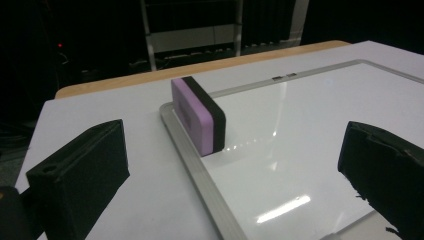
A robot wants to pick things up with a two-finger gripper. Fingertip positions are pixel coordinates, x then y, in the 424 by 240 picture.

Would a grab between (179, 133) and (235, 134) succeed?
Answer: Yes

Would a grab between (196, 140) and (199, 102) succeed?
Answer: No

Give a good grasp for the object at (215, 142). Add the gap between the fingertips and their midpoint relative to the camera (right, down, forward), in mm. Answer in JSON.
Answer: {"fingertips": [[165, 121], [225, 110]], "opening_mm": 75, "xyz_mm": [-19, -5, 268]}

